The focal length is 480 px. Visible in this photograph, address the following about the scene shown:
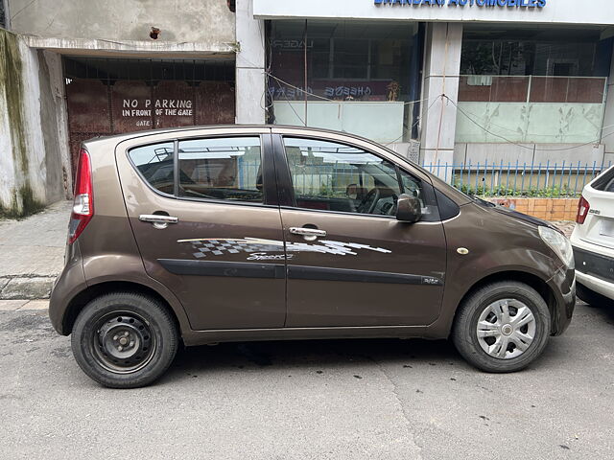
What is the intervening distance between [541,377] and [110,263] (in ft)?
10.6

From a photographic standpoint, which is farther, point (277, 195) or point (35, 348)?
point (35, 348)

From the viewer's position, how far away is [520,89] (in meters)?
9.68

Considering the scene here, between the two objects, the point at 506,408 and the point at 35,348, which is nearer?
the point at 506,408

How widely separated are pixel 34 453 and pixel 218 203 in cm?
182

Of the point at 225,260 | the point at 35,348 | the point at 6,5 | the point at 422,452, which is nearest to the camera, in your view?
the point at 422,452

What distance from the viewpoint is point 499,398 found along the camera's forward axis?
128 inches

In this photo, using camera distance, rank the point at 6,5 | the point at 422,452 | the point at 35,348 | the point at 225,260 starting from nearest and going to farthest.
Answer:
the point at 422,452, the point at 225,260, the point at 35,348, the point at 6,5

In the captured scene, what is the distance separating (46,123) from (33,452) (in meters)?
8.35

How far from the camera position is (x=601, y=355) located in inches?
156

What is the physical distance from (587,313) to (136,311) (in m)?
4.43

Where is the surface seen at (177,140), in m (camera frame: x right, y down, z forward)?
(-0.92, -0.64, 3.40)

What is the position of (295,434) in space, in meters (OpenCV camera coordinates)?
(-0.07, 1.22, 2.84)

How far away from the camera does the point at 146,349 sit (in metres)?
3.37

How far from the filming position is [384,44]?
32.9ft

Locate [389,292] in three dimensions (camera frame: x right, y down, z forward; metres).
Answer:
(0.59, 0.45, 3.45)

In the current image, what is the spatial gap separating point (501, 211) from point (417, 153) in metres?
5.81

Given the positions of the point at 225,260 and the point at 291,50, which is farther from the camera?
the point at 291,50

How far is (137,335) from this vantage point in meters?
3.35

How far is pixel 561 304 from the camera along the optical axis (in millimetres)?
3613

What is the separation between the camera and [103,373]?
334 centimetres

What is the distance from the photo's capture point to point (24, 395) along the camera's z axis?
3.30m

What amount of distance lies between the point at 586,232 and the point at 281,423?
3.40 m
